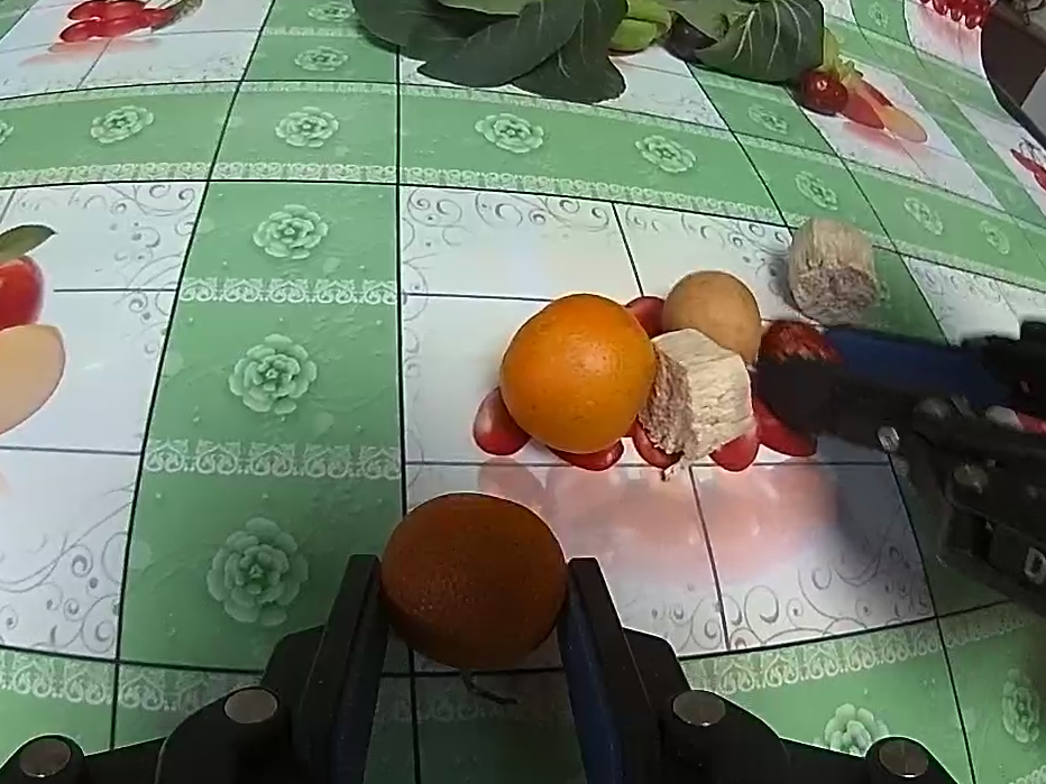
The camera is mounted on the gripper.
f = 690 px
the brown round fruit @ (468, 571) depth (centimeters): 10.5
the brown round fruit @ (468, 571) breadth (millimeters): 30
